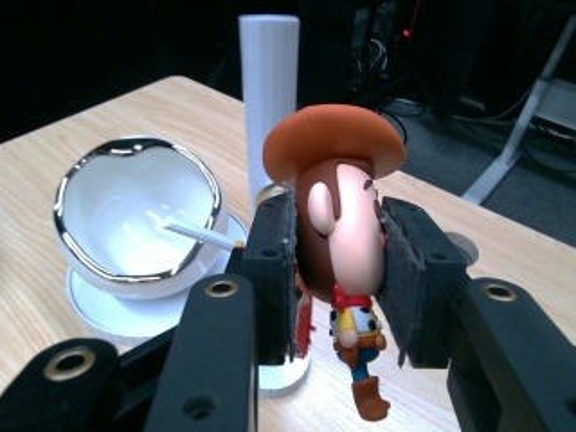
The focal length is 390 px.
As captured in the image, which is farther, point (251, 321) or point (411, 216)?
point (411, 216)

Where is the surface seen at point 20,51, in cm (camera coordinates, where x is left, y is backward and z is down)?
(67.3, -101.0, -41.6)

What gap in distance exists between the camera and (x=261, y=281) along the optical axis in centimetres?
7.7

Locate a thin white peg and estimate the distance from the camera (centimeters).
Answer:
(198,236), 20.2 centimeters

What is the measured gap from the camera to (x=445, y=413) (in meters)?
0.286

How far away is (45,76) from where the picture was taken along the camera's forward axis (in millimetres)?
1083

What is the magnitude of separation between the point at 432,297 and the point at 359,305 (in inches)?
0.73

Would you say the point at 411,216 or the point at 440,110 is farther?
the point at 440,110

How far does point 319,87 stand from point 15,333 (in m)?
1.412

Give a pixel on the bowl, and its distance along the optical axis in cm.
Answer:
(135, 216), 36.7 cm

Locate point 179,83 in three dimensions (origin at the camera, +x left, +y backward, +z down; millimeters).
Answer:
(185, -674, -226)

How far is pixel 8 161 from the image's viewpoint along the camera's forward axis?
0.511 m

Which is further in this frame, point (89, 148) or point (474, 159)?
point (474, 159)

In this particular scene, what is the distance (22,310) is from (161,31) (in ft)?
3.903

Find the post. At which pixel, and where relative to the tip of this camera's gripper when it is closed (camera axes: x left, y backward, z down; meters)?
(269, 72), offset (0.021, -0.030, -0.058)

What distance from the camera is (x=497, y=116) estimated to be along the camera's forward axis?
5.763 ft

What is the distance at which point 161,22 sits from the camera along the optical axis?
1289 mm

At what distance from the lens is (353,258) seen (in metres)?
0.090

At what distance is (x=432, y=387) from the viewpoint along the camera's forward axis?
30.0cm

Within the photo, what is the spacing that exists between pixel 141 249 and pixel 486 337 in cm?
34.9
